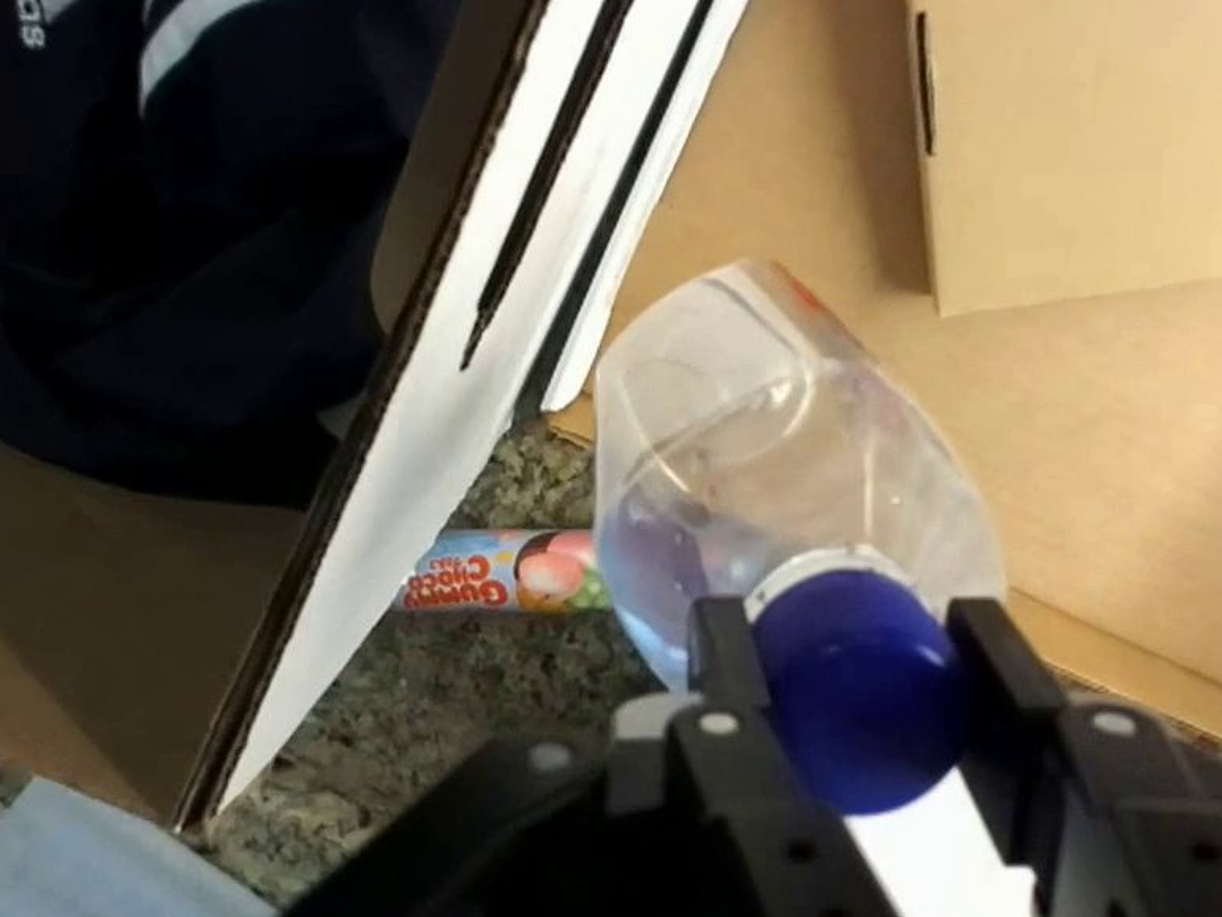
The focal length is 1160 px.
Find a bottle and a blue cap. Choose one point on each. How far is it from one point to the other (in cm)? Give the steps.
Bottle: pixel (790, 498), depth ≈ 18.7 cm
Blue cap: pixel (861, 664), depth ≈ 14.5 cm
Offset in the image plane ≈ 2.4 cm
Depth offset = 18.7 − 14.5 = 4.2 cm
Distance = √(offset in the image plane² + depth offset²) = √(2.4² + 4.2²) = 4.8 cm
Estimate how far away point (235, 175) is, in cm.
28.7
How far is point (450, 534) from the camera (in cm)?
47.9
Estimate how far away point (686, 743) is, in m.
0.12
